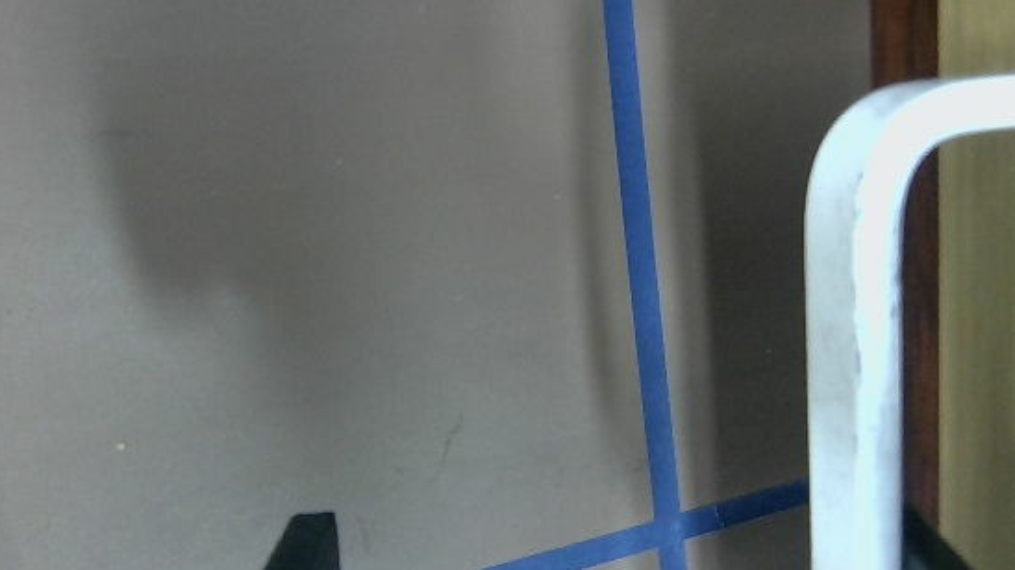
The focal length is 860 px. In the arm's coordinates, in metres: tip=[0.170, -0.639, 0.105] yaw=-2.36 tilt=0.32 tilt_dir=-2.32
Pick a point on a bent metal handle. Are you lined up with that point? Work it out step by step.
Bent metal handle: at (856, 365)
Spot straight below the gripper: (457, 375)
Gap right in the image ≈ 0.027 m
Gap up in the image ≈ 0.038 m
Image right, in the arm's axes = (cos(yaw), sin(yaw)) = (cos(-2.36), sin(-2.36)) = (-0.710, -0.704)
Image up, in the arm's axes = (-sin(yaw), cos(yaw)) = (0.704, -0.710)
Move = gap right × image right + gap up × image up = 0.027 × (-0.710, -0.704) + 0.038 × (0.704, -0.710) = (0.008, -0.046) m
New position = tip + move = (0.170, -0.639) + (0.008, -0.046) = (0.178, -0.685) m
Length of the move = √(0.008² + (-0.046)²) = 0.047 m
Lined up (within 0.02 m)? 0.047 ≥ 0.02, so no
